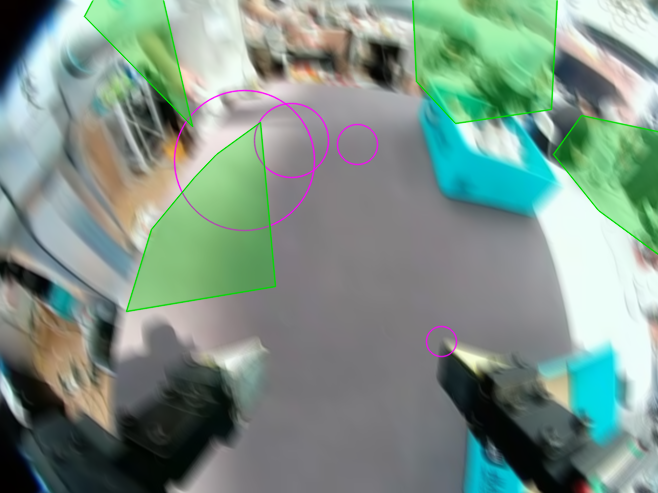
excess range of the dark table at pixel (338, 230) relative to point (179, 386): 15.3in
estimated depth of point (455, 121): 17.9in
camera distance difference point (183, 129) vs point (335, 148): 49.9in
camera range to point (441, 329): 14.2in
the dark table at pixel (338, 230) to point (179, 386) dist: 15.9in
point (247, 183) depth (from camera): 20.1in
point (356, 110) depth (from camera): 27.4in
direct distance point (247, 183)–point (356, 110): 17.0in
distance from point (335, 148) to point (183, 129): 81.6in
